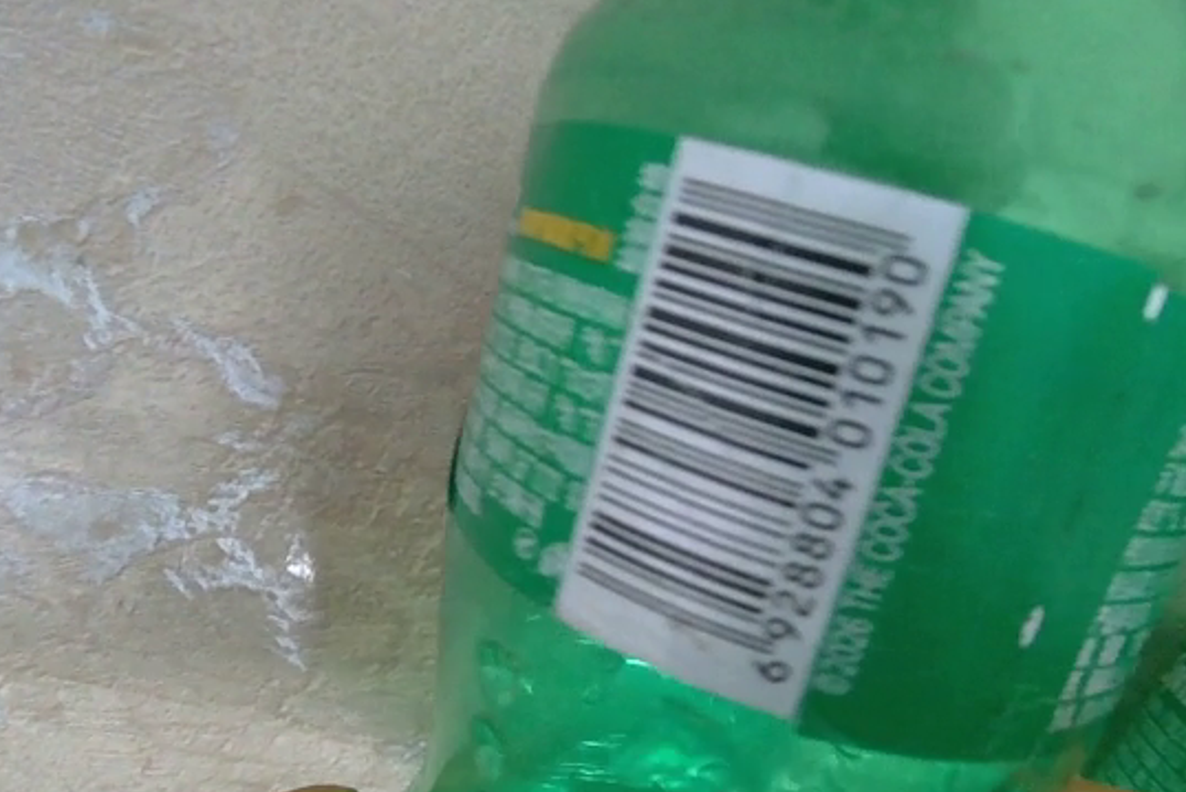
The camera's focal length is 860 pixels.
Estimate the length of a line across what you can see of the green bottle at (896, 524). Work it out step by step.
Real span ≈ 6.0 cm
Edge pixels: (462, 439), (1171, 578)
Span in pixels = √((1171 − 462)² + (578 − 439)²) = 722 px
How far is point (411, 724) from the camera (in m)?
0.119
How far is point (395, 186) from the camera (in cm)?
9.9
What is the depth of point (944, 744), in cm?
6.3
